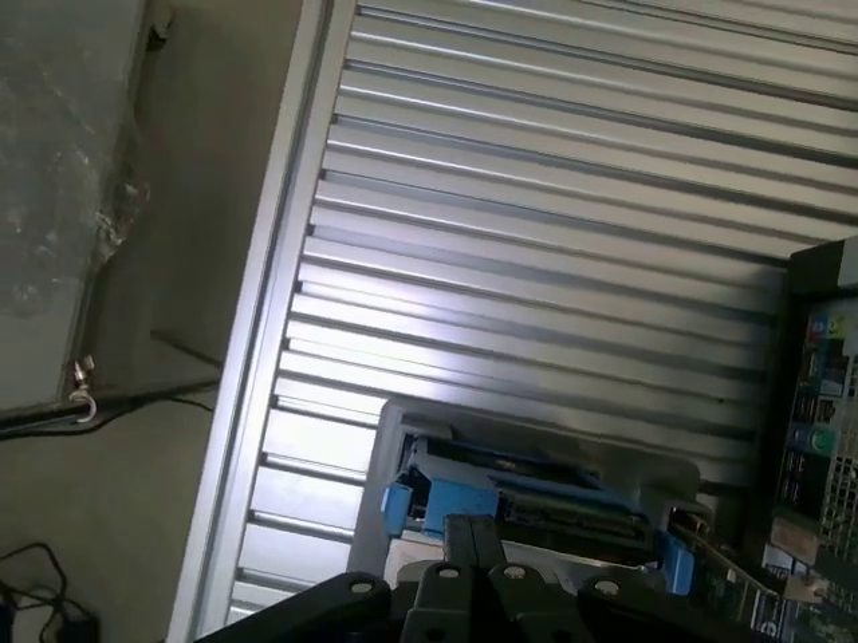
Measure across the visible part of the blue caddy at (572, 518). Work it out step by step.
Actual span ≈ 11.2 cm
Endpoints: (390, 483), (679, 540)
Span in pixels = sqrt((679 - 390)^2 + (540 - 483)^2) = 295 px
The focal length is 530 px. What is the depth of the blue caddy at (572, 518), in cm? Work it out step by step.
Depth = focal length * actual span / span in pixels = 530 * 11.2 / 295 = 20.1 cm
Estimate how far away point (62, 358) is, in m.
1.077
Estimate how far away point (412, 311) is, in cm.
36.0
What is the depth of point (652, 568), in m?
0.199
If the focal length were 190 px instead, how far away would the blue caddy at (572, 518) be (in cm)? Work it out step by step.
Depth = focal length * actual span / span in pixels = 190 * 11.2 / 295 = 7.2 cm
